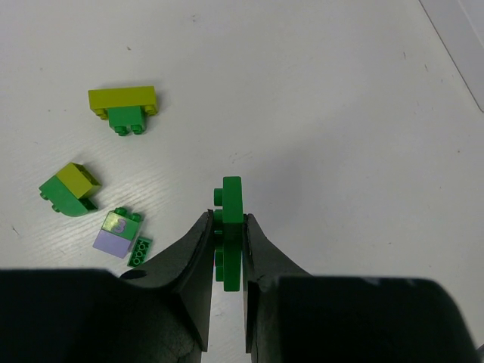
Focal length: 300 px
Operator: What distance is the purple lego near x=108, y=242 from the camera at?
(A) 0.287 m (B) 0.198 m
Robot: A
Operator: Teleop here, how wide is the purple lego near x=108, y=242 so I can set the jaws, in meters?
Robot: 0.018 m
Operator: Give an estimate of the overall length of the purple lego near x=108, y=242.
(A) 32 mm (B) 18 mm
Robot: A
